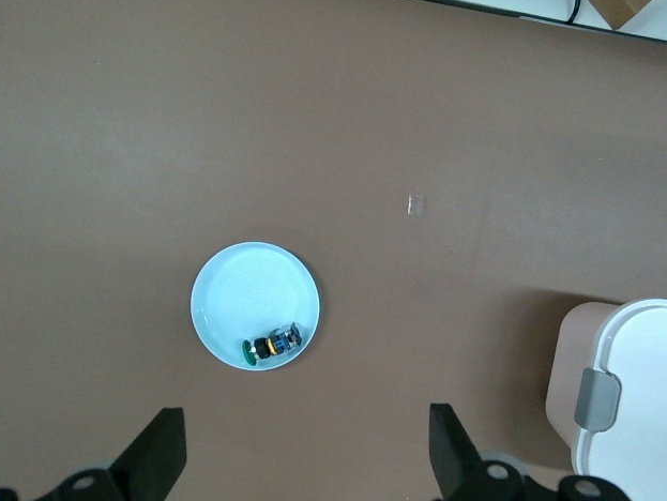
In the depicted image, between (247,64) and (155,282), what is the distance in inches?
13.51

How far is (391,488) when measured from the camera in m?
0.61

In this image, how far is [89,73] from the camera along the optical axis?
607 mm

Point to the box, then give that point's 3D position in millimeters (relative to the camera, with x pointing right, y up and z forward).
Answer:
(627,392), at (315, -152, 436)

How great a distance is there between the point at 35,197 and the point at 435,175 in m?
0.59

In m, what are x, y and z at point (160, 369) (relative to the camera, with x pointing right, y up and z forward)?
(-0.260, -0.179, 0.617)

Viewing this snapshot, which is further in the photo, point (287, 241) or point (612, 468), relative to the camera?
point (287, 241)

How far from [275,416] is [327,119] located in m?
0.44

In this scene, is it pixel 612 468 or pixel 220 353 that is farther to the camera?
pixel 220 353

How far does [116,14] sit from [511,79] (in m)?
0.57

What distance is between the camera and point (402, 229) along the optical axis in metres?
0.59

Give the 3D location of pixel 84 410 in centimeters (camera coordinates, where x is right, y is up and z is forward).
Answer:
(-38.0, -24.4, 62.5)

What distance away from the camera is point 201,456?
0.62m

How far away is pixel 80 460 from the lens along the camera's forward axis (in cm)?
62.8

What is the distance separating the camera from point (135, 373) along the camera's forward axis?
0.62 metres

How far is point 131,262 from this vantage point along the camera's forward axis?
0.61 meters

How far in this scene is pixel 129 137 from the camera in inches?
23.93

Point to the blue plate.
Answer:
(242, 290)
